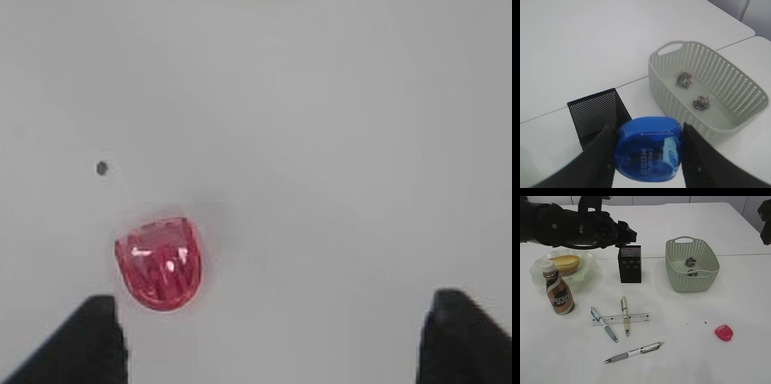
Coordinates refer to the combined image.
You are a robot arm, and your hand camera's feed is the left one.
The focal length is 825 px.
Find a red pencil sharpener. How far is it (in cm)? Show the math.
Location: (159, 263)
Edges: (150, 220), (172, 310)
Size in the image = sqrt((172 - 150)^2 + (310 - 220)^2) = 93 px
Real size: about 4.3 cm
Depth = focal length * real size / size in the image = 825 * 4.3 / 93 = 38.1 cm
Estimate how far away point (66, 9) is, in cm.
40.3
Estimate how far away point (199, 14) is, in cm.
41.0
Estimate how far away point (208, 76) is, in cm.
40.7
